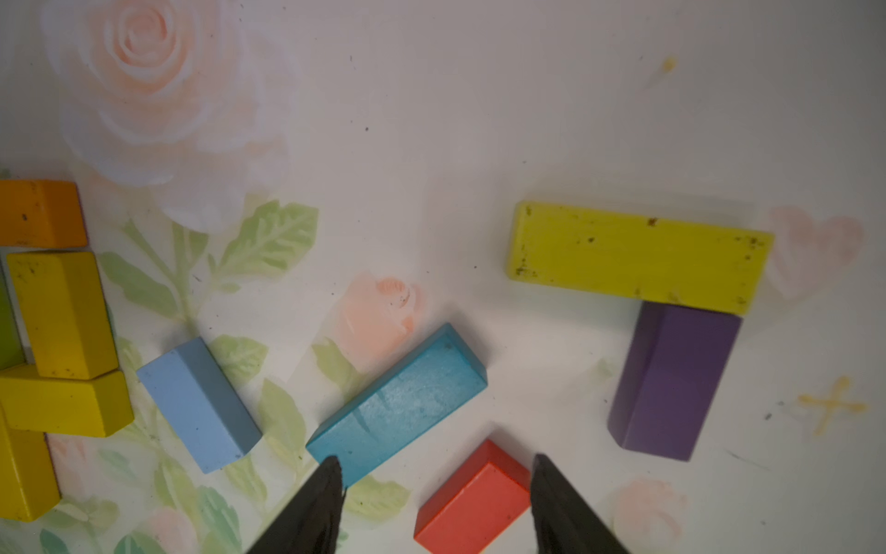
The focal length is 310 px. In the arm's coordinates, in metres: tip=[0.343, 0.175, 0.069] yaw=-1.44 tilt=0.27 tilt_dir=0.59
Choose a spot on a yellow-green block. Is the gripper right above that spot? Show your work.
Yellow-green block: pixel (637, 256)
Spot straight below the gripper: (449, 386)
Error right in the image ~ 0.071 m
Error up in the image ~ 0.055 m
Image right, in the arm's axes = (cos(yaw), sin(yaw)) = (cos(-1.44), sin(-1.44)) = (0.130, -0.991)
Image up, in the arm's axes = (-sin(yaw), cos(yaw)) = (0.991, 0.130)
Move = error right * image right + error up * image up = 0.071 * (0.130, -0.991) + 0.055 * (0.991, 0.130) = (0.064, -0.063) m
New position = tip + move = (0.343, 0.175) + (0.064, -0.063) = (0.407, 0.112) m
Length of the move = sqrt(0.064**2 + (-0.063)**2) = 0.090 m
Lined up (within 0.02 m)? 0.090 >= 0.02, so no
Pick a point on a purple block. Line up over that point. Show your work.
Purple block: pixel (671, 379)
Spot straight below the gripper: (449, 386)
Error right in the image ~ 0.090 m
Error up in the image ~ 0.008 m
Image right, in the arm's axes = (cos(yaw), sin(yaw)) = (cos(-1.44), sin(-1.44)) = (0.130, -0.991)
Image up, in the arm's axes = (-sin(yaw), cos(yaw)) = (0.991, 0.130)
Move = error right * image right + error up * image up = 0.090 * (0.130, -0.991) + 0.008 * (0.991, 0.130) = (0.020, -0.088) m
New position = tip + move = (0.343, 0.175) + (0.020, -0.088) = (0.363, 0.087) m
Length of the move = sqrt(0.020**2 + (-0.088)**2) = 0.090 m
Lined up to begin with (within 0.02 m)? 0.090 >= 0.02, so no
